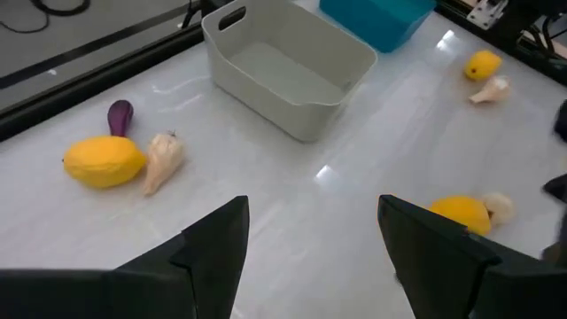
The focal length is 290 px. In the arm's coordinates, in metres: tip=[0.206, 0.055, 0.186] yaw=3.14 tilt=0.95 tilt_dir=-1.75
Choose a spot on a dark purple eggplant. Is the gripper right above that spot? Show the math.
Dark purple eggplant: at (120, 111)
Spot straight below the gripper: (250, 294)
Gap right in the image ≈ -0.162 m
Gap up in the image ≈ 0.183 m
Image right, in the arm's axes = (cos(yaw), sin(yaw)) = (cos(3.14), sin(3.14)) = (-1.000, 0.002)
Image up, in the arm's axes = (-sin(yaw), cos(yaw)) = (-0.002, -1.000)
Move = gap right · image right + gap up · image up = -0.162 · (-1.000, 0.002) + 0.183 · (-0.002, -1.000) = (0.162, -0.183) m
Target = tip + move = (0.206, 0.055) + (0.162, -0.183) = (0.368, -0.128) m
Length of the move = √(0.162² + (-0.183)²) = 0.244 m
Lined up (within 0.02 m)? 0.244 ≥ 0.02, so no
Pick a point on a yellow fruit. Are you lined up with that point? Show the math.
Yellow fruit: at (103, 159)
Spot straight below the gripper: (250, 294)
Gap right in the image ≈ -0.152 m
Gap up in the image ≈ 0.108 m
Image right, in the arm's axes = (cos(yaw), sin(yaw)) = (cos(3.14), sin(3.14)) = (-1.000, 0.002)
Image up, in the arm's axes = (-sin(yaw), cos(yaw)) = (-0.002, -1.000)
Move = gap right · image right + gap up · image up = -0.152 · (-1.000, 0.002) + 0.108 · (-0.002, -1.000) = (0.152, -0.108) m
Target = tip + move = (0.206, 0.055) + (0.152, -0.108) = (0.358, -0.053) m
Length of the move = √(0.152² + (-0.108)²) = 0.186 m
Lined up (within 0.02 m)? 0.186 ≥ 0.02, so no
